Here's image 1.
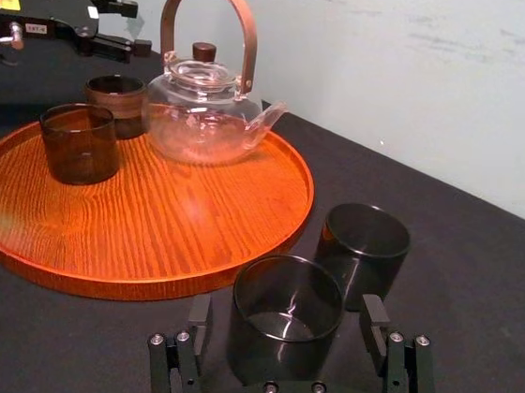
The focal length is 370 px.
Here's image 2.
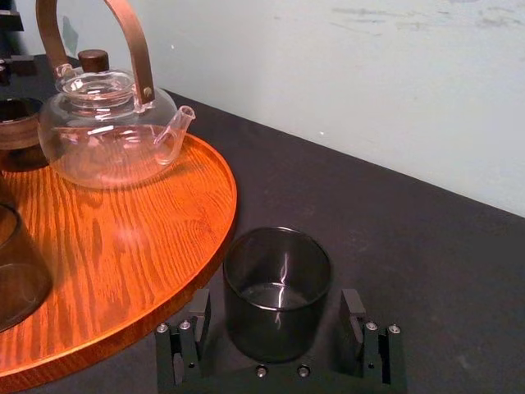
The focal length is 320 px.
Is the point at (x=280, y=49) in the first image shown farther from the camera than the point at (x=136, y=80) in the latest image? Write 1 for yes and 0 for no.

1

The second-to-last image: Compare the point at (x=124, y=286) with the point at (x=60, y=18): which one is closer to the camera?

The point at (x=124, y=286).

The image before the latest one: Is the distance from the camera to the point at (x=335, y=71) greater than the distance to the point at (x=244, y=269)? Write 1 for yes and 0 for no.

1

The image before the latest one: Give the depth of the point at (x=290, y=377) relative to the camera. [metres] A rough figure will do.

About 0.20 meters.

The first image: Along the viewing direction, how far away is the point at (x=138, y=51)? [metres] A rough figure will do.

About 0.42 meters.

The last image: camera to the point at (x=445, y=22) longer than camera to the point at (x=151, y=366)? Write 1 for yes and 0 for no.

1

